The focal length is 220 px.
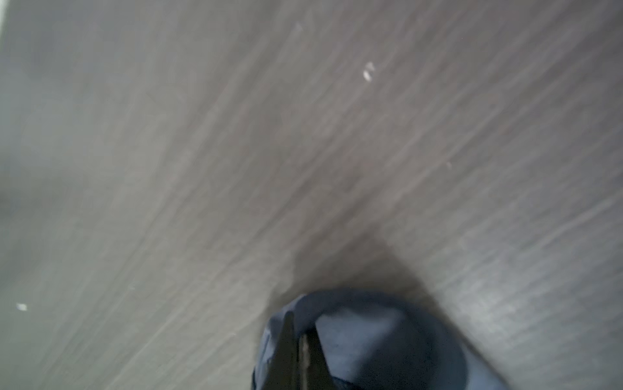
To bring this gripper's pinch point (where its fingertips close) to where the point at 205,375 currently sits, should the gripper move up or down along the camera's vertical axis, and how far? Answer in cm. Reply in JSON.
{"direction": "down", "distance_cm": 5.3}

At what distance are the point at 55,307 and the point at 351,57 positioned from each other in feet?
0.891

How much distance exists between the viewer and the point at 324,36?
0.082m

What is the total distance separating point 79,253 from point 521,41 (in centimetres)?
25.2

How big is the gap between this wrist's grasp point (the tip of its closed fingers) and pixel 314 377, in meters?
0.030

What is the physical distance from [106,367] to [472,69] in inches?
11.03

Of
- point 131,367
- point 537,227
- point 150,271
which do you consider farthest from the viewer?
point 131,367

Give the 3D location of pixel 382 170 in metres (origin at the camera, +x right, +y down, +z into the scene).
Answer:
(0.031, -0.009, 0.084)

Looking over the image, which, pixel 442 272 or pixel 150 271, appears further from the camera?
pixel 150 271

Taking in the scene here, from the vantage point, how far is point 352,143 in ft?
0.281

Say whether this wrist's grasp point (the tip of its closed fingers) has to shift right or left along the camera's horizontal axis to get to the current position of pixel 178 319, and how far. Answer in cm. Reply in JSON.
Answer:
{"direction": "left", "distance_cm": 7.4}

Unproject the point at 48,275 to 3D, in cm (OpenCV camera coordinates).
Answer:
(-19.9, 5.9, 17.1)

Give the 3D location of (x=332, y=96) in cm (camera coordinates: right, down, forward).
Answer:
(1.2, -3.6, 8.5)

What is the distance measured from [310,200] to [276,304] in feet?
0.176

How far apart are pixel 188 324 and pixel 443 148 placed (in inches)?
6.17

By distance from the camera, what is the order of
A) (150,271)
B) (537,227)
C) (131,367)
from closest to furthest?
1. (537,227)
2. (150,271)
3. (131,367)

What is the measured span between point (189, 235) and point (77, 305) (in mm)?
131

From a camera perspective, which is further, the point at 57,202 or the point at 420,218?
the point at 57,202

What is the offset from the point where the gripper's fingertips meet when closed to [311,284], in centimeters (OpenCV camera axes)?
(0.6, -1.2, 0.7)

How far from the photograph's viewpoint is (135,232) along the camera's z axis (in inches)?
5.21

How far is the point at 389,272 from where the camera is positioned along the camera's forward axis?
0.089 m

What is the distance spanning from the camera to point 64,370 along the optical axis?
19.1 cm

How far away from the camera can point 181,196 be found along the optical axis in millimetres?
117

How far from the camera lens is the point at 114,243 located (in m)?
0.140

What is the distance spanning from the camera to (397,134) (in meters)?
0.080

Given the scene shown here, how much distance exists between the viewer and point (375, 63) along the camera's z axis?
0.079 metres
